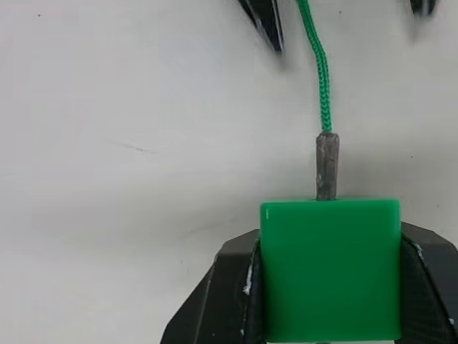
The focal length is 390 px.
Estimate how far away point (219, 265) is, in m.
0.07
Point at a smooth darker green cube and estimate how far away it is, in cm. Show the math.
Pixel: (330, 267)
Opposite edges: (330, 201), (334, 341)
Size in the image = √((334 − 330)² + (341 − 201)²) = 140 px
True size ≈ 2.9 cm
Distance from the camera = focal length × true size / size in the image = 390 × 2.9 / 140 = 8.1 cm
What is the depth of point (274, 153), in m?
0.10
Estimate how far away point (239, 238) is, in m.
0.09
